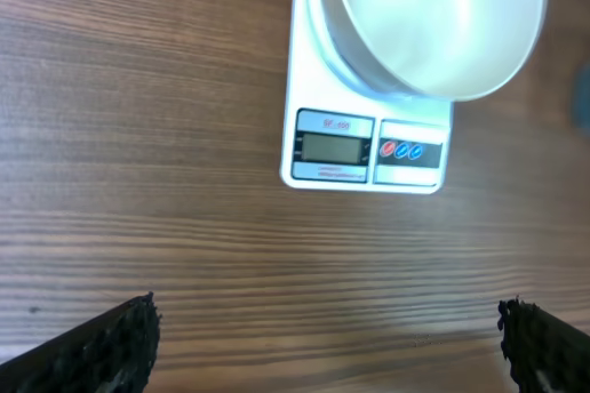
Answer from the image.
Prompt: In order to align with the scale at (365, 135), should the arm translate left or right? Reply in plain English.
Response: The scale at (365, 135) lies to the gripper's right.

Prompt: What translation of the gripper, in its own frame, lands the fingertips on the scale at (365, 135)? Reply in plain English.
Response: The TCP reaches the scale at (365, 135) after a tool-frame translation of 22 mm right, 23 mm down and 223 mm forward.

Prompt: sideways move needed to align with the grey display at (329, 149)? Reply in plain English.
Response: Measured left/right from the fingertips, the grey display at (329, 149) sits 7 mm left.

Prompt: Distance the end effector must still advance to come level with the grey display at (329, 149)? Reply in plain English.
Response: Projected onto the approach axis, the distance from the fingertips to the grey display at (329, 149) comes to 208 mm.

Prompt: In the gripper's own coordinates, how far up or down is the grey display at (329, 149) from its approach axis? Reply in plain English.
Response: The up/down move of the end effector in its own frame that lines it up with the grey display at (329, 149) is 30 mm down.

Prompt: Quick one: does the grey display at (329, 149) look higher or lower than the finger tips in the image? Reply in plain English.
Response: The grey display at (329, 149) is higher in the image.

